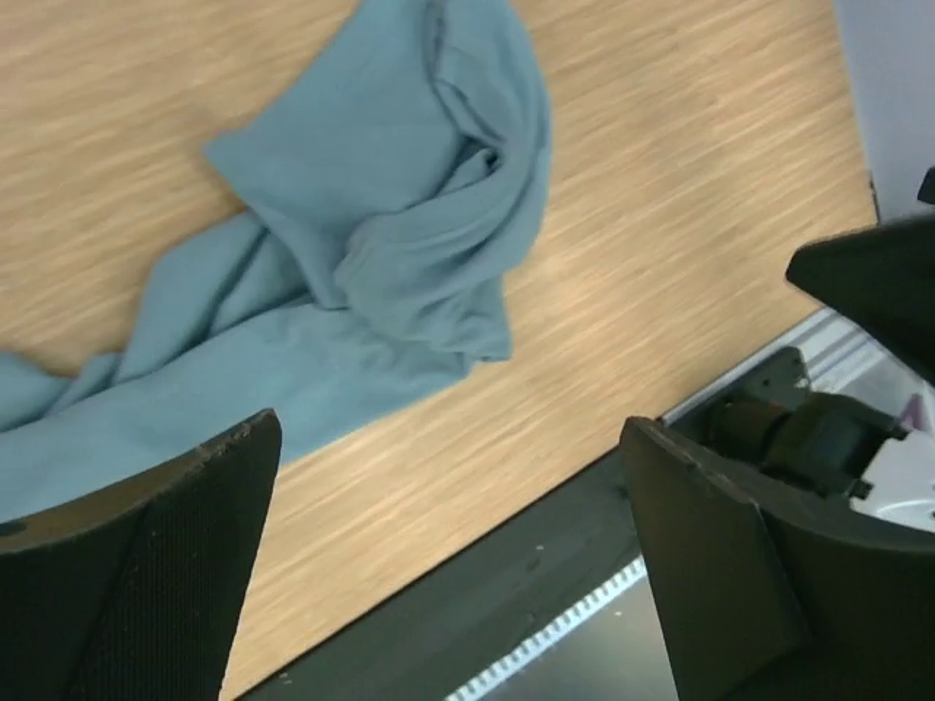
In the approach direction, what's the distance between the fingertips and the cloth at (390, 181)?
=> 23.9cm.
How far should the hand move laterally to line up with the cloth at (390, 181)?
=> 4.5cm left.
